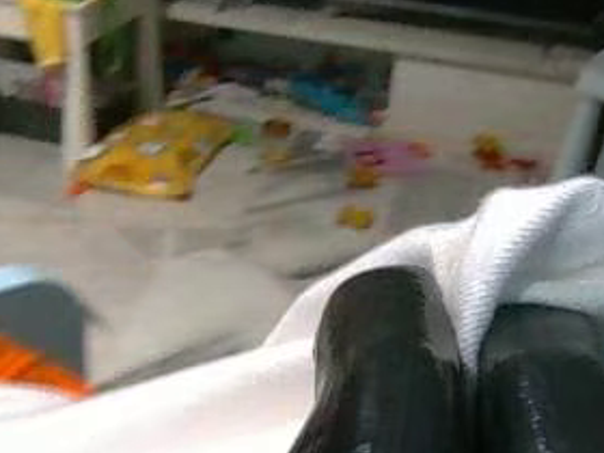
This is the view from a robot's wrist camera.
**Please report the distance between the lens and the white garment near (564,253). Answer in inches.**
3.4in

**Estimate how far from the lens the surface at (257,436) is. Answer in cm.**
12.6cm

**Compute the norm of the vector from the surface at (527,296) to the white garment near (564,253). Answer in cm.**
0.7cm

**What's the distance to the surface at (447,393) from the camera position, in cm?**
6.8cm

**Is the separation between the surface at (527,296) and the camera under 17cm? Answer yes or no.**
yes

